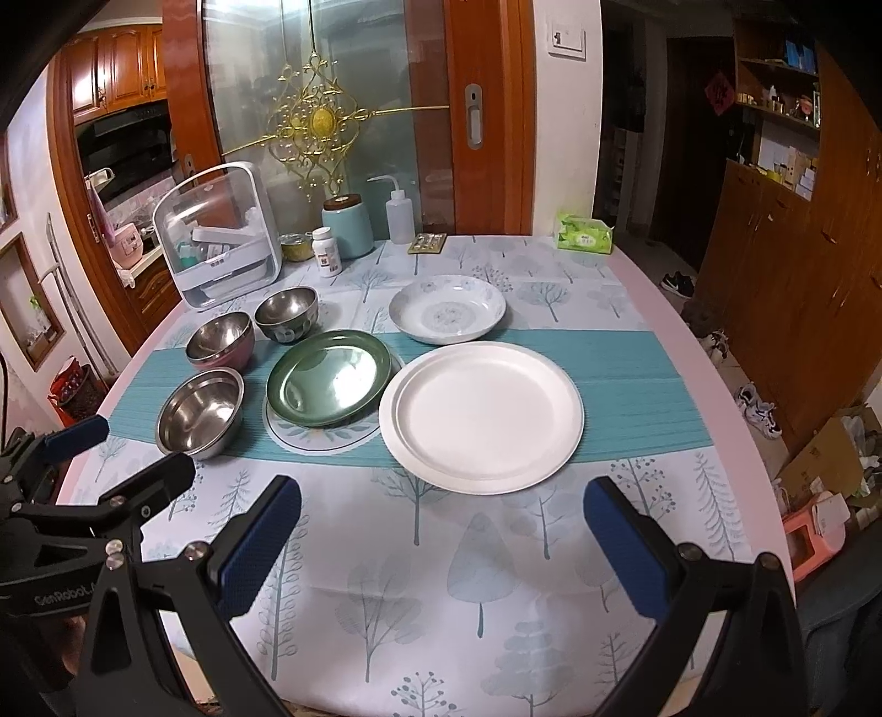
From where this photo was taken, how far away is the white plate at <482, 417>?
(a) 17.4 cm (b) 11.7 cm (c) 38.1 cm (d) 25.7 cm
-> (c)
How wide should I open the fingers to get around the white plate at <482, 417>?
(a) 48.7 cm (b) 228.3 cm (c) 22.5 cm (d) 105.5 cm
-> (c)
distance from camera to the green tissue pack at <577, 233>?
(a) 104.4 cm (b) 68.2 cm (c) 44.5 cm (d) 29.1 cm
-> (b)
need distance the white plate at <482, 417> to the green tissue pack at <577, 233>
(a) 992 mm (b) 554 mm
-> (b)
